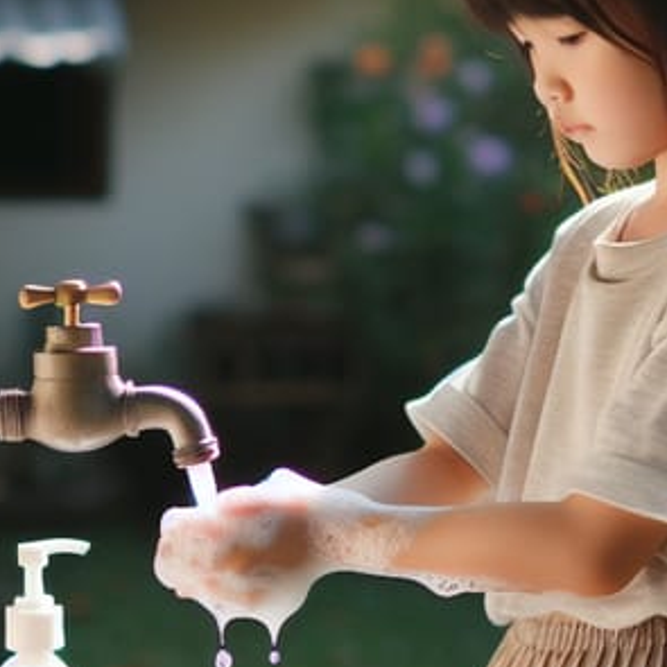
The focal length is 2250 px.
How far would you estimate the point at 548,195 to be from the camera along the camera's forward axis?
8.97 meters

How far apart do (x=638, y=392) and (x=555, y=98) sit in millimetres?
266

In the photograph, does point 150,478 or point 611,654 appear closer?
point 611,654

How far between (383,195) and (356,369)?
76cm

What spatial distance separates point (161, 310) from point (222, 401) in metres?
0.86

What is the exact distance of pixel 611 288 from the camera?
188 centimetres

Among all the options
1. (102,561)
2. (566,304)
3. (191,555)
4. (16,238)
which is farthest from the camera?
(16,238)

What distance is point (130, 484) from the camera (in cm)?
971

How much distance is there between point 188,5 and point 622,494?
354 inches

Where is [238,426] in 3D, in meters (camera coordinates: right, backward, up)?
(-0.41, -9.70, -0.40)

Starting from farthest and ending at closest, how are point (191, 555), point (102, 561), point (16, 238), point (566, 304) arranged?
point (16, 238) > point (102, 561) > point (566, 304) > point (191, 555)

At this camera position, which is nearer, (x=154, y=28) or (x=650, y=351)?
(x=650, y=351)

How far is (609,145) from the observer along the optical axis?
1818mm

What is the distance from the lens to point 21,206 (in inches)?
403

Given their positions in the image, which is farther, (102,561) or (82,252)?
(82,252)

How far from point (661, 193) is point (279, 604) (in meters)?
0.49

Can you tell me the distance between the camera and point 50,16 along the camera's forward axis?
32.0 ft

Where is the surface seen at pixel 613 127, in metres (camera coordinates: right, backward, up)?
(0.22, -1.80, 0.16)

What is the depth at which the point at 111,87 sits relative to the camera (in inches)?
408

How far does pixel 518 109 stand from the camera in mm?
9425

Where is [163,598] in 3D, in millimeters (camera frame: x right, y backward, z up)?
(-566, -7531, -883)

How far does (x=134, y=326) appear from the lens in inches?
401

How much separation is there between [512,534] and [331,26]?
29.3 feet
